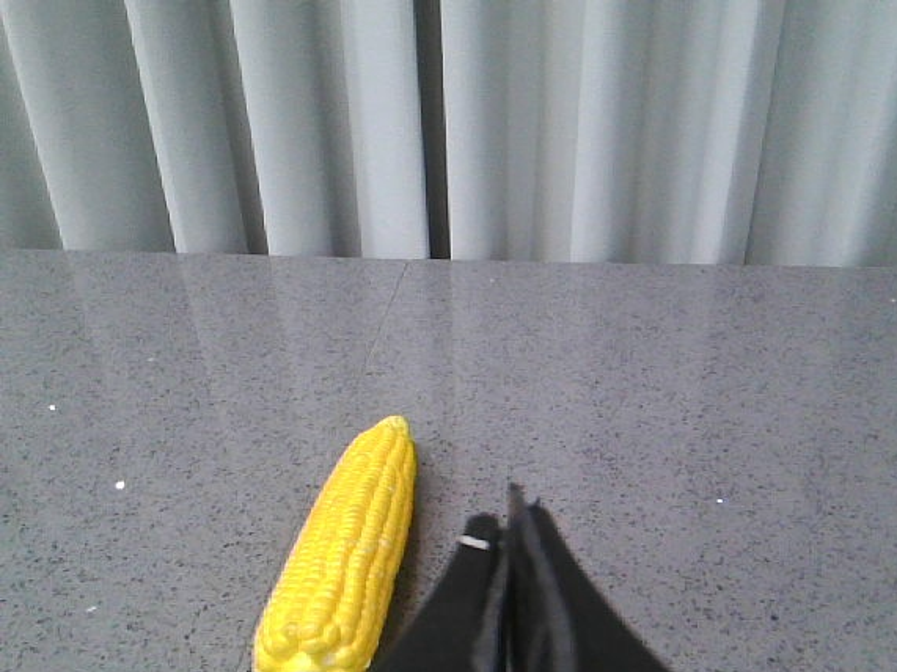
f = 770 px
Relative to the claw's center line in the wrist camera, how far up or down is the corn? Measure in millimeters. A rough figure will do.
125 mm down
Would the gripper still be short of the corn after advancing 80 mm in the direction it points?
yes
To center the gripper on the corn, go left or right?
left
